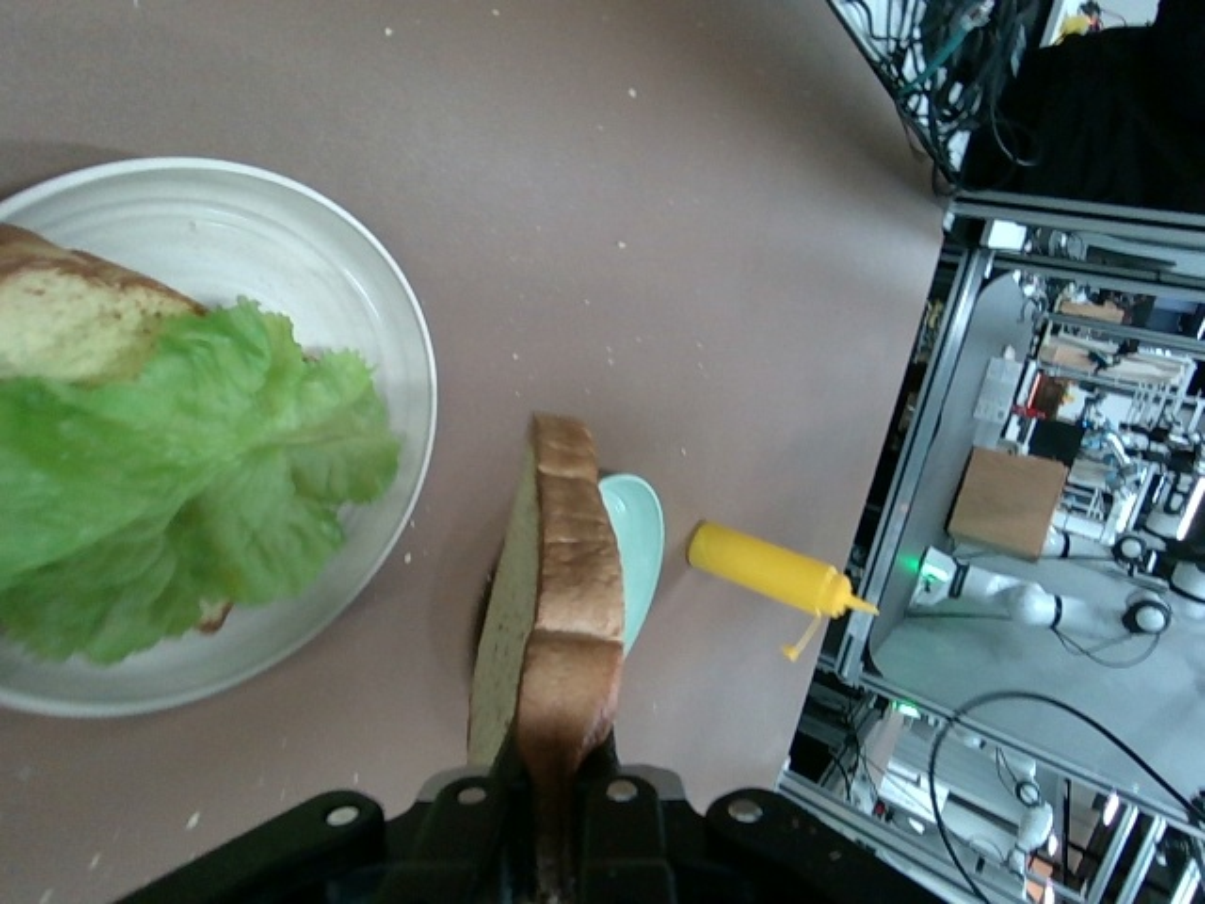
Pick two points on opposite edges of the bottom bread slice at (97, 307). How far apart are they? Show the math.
Physical size ~ 3.5 cm
Edge pixels: (89, 380), (103, 260)
Apparent size = sqrt((103 - 89)**2 + (380 - 260)**2) = 121 px
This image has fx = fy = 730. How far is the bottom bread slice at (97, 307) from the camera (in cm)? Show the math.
Depth = focal length * physical size / apparent size = 730 * 3.5 / 121 = 21.1 cm
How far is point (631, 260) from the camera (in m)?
0.495
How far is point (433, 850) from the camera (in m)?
0.097
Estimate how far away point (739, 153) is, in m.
0.575
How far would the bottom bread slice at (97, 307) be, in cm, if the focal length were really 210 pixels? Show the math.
Depth = focal length * physical size / apparent size = 210 * 3.5 / 121 = 6.1 cm
